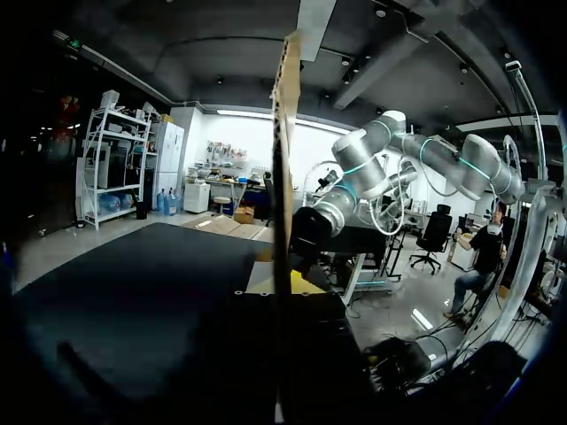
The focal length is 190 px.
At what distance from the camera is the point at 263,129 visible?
474.5cm

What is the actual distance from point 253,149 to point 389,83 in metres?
3.698

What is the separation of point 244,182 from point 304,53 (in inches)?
126.89

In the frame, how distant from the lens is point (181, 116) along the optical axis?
3.929m

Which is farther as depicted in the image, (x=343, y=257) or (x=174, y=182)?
(x=174, y=182)

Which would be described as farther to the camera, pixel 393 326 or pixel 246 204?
pixel 246 204

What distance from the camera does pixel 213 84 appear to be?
12.953 feet

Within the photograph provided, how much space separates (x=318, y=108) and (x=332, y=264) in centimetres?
382.2

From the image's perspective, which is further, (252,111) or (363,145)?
(252,111)

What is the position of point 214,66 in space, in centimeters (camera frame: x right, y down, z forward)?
(-157.7, -315.6, 309.1)

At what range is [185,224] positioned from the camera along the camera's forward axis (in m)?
1.361

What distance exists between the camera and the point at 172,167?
367.0 cm

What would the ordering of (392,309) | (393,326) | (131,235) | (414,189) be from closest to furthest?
(131,235), (393,326), (392,309), (414,189)

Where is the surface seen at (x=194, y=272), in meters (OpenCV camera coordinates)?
(-0.221, 0.158, 0.399)

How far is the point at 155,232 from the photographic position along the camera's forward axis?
1.859 feet

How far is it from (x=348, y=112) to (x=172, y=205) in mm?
4645

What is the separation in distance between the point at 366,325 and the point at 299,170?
4189 millimetres

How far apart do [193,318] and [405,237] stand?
5703mm

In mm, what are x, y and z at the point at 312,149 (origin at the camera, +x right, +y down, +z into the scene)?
(732, -1590, 4878)

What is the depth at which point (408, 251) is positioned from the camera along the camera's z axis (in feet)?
10.996

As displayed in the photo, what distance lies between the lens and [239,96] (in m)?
4.064

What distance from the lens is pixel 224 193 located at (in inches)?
173.17

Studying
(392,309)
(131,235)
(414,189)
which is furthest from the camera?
(414,189)
